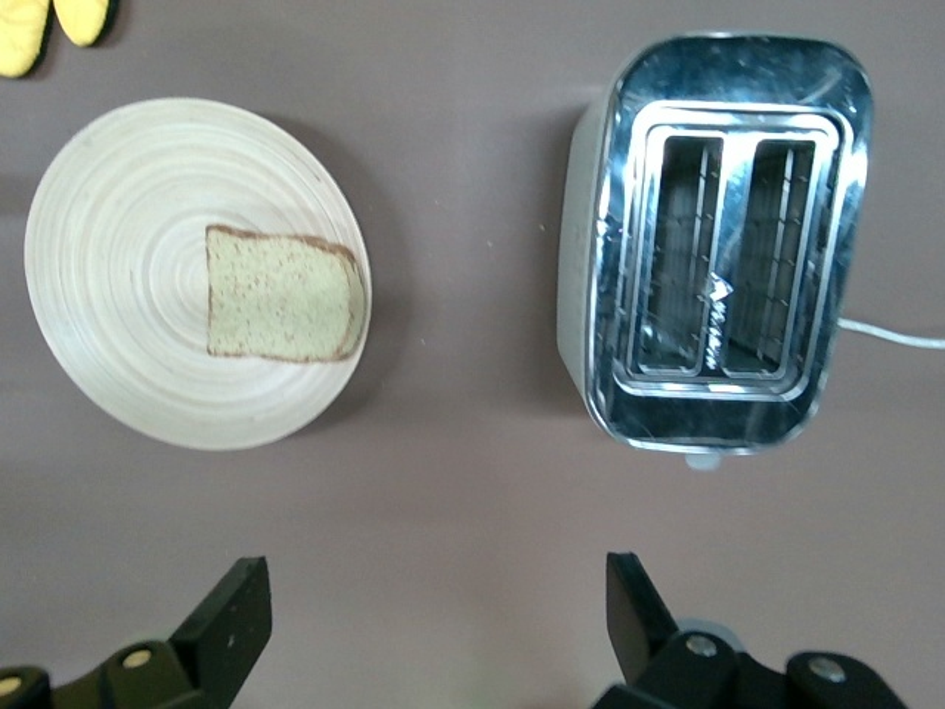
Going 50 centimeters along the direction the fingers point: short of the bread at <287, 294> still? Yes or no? no
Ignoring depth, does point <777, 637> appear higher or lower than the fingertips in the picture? Point <777, 637> is lower in the picture.
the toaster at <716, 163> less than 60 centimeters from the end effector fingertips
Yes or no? yes
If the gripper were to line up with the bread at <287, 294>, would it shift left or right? Looks like left.
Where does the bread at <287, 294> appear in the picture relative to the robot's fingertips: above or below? In the picture, the bread at <287, 294> is above the robot's fingertips.
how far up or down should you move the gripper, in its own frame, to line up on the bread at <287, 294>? Approximately 7.5 centimeters up.
